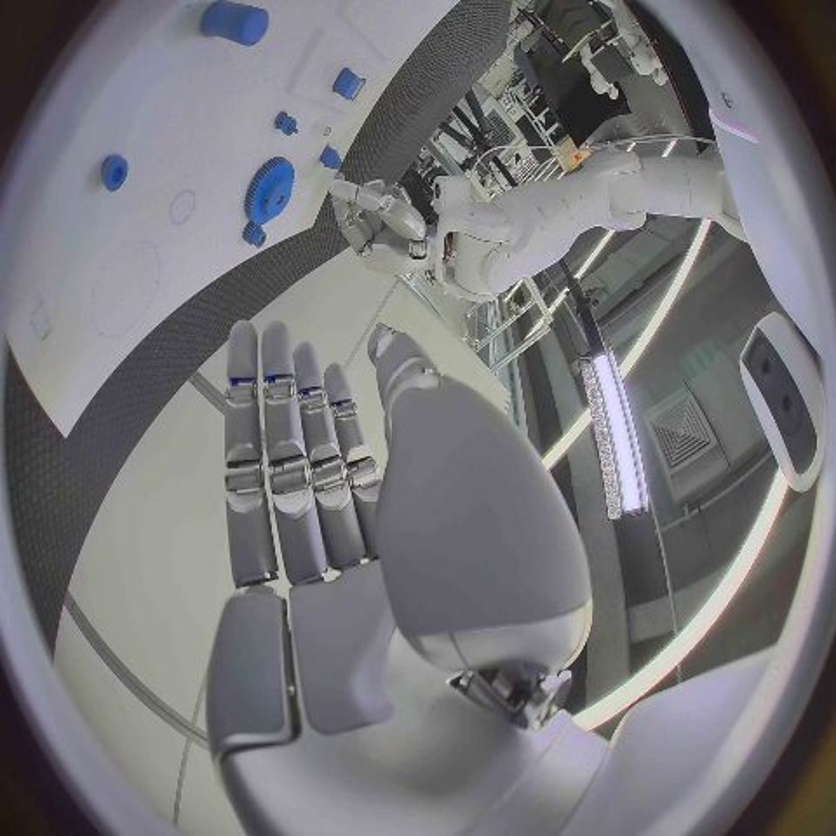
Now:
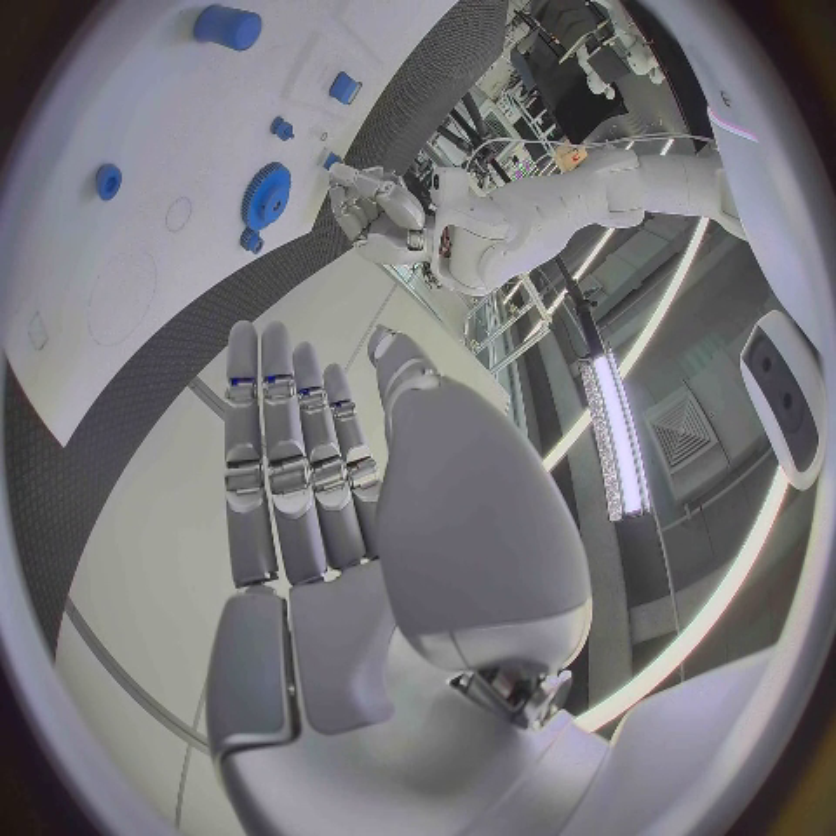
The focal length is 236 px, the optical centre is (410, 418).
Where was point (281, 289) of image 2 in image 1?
[282, 284]
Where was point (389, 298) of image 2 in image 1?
[389, 295]
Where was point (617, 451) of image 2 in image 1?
[617, 452]
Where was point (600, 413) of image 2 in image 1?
[599, 412]
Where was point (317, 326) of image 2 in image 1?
[318, 322]
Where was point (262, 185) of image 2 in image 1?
[265, 179]
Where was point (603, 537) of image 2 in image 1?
[602, 536]
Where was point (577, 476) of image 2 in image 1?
[576, 475]
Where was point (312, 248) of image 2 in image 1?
[314, 243]
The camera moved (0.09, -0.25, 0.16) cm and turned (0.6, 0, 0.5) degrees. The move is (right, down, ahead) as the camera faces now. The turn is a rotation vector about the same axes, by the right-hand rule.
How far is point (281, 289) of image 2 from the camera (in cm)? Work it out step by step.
Same point in image 1: (282, 284)
Lens distortion: too large to triangulate
Depth ≈ 41.1 cm
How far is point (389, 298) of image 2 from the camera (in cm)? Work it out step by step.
Same point in image 1: (389, 295)
Lens distortion: too large to triangulate
Depth ≈ 132.3 cm
